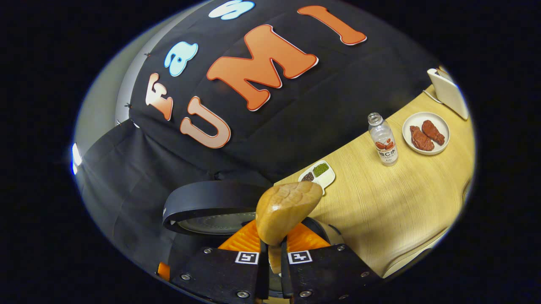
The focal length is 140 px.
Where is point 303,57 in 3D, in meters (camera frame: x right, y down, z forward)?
(0.114, -0.393, 0.354)

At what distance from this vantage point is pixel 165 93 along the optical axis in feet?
1.616

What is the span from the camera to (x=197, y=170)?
903mm

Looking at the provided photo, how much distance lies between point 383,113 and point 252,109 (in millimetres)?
587

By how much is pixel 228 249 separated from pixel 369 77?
25.40 inches

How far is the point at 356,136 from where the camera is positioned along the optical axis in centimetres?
54.4

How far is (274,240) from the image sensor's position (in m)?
0.084

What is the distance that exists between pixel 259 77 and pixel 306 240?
53.9 centimetres

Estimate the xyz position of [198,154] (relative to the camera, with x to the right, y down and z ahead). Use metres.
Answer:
(-0.473, -0.005, 0.783)

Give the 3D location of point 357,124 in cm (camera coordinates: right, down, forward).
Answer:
(37.9, -15.1, 49.7)

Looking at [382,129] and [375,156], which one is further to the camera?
[375,156]

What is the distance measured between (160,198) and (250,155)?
752mm

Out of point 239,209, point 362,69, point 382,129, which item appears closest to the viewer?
point 239,209

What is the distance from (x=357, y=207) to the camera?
31.6 cm

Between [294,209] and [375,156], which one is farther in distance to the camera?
[375,156]

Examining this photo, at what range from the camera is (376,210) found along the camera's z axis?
0.258 metres

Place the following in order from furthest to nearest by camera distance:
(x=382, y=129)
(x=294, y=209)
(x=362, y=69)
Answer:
(x=362, y=69) → (x=382, y=129) → (x=294, y=209)

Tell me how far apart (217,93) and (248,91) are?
14.6 centimetres

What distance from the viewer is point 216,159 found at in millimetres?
796

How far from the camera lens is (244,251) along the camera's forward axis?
6.5 centimetres

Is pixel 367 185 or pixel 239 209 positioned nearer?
pixel 239 209

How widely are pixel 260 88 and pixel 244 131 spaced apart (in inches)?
9.61

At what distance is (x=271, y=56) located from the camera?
0.367 meters
